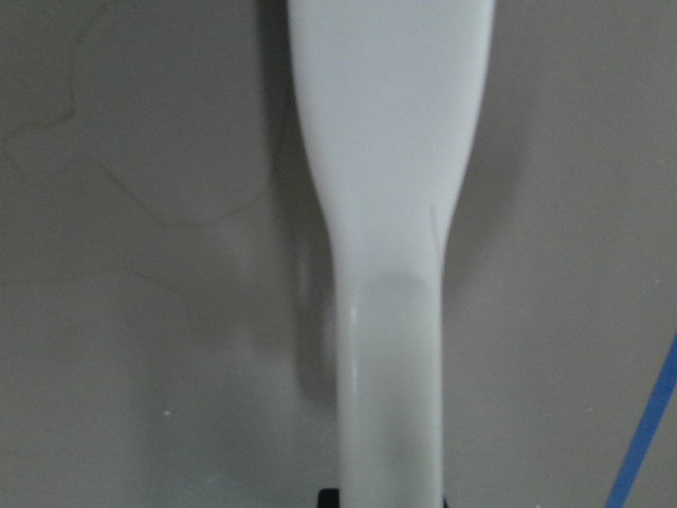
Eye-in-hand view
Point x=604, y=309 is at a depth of 191 mm.
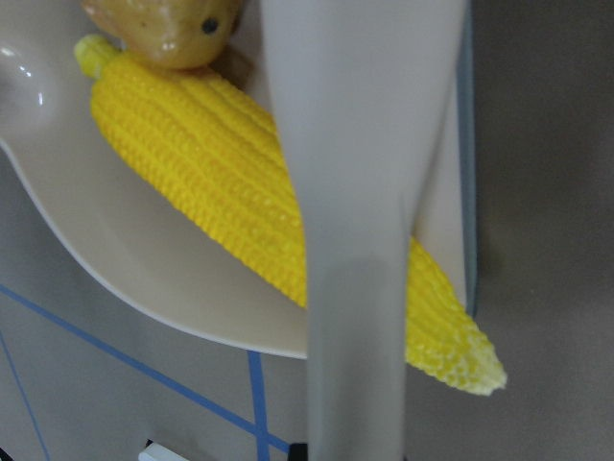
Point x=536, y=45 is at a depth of 133 mm.
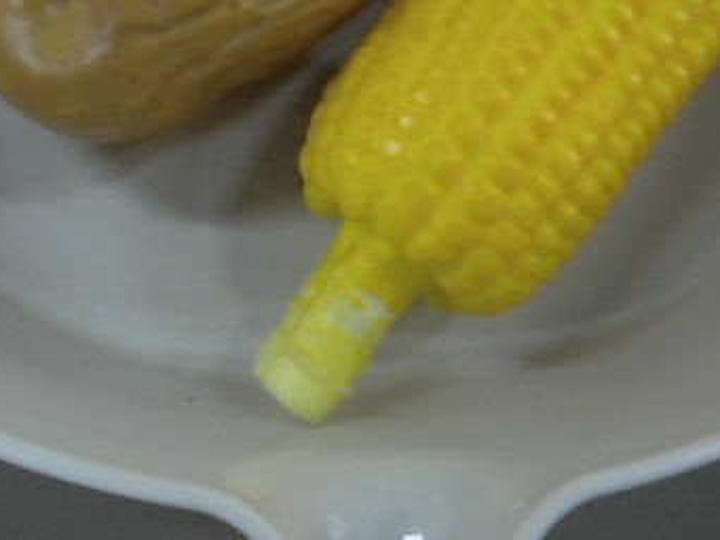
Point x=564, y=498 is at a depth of 138 mm.
